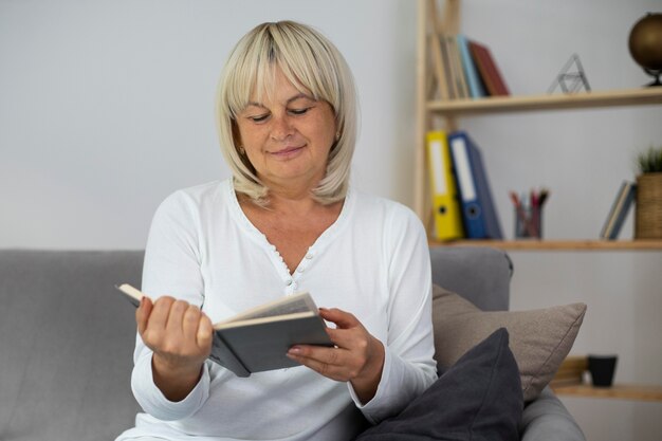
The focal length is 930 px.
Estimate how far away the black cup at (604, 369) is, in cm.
309.2
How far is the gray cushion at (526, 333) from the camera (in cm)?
166.6
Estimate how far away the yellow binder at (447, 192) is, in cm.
316.4
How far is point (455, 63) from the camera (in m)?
3.27
